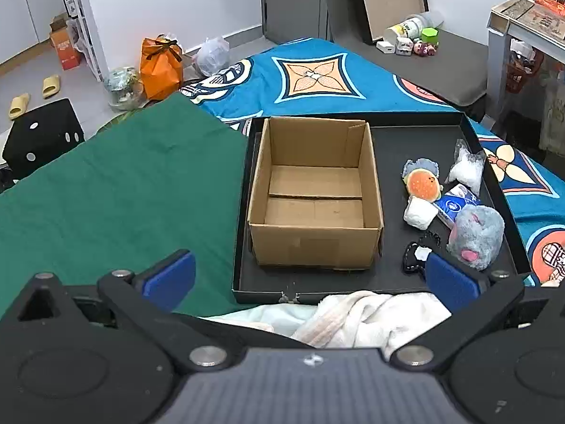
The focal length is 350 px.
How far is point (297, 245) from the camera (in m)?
0.404
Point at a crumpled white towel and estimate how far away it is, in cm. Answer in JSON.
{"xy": [364, 318], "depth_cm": 36.9}
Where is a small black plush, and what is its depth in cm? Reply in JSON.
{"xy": [414, 256], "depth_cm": 45.9}
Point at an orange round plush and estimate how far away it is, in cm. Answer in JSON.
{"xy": [421, 184], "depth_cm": 52.6}
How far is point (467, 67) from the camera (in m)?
0.920
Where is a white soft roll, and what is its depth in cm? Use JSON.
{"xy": [419, 214], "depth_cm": 49.2}
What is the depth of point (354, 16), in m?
0.988
